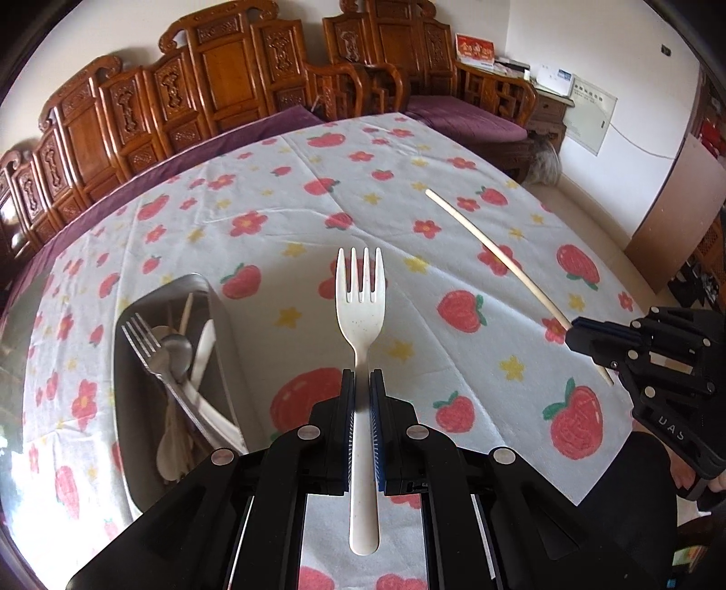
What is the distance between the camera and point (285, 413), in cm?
22 centimeters

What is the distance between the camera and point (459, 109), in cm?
92 centimeters

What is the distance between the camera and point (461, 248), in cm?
32 centimeters

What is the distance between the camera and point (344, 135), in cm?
51 centimeters

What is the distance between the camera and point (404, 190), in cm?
38 centimeters

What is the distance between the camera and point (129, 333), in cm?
18 centimeters

